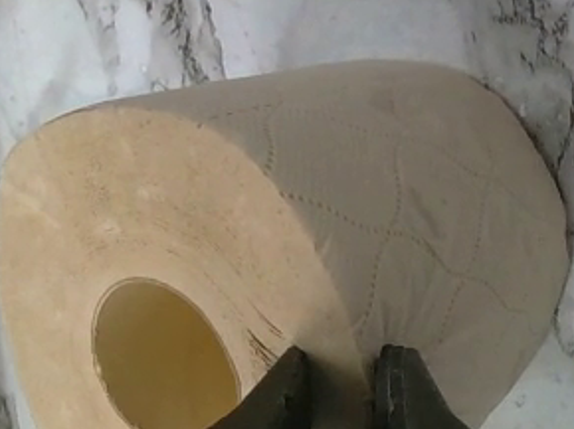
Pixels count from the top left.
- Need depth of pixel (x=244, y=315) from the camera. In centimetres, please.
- 14.6 centimetres
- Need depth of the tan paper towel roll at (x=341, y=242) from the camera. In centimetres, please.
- 13.4 centimetres
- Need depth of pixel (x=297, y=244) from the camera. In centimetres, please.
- 13.3 centimetres
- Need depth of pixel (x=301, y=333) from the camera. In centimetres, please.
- 13.9 centimetres
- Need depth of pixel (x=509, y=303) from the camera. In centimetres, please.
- 17.3 centimetres
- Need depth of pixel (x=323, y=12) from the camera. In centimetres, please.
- 24.2 centimetres
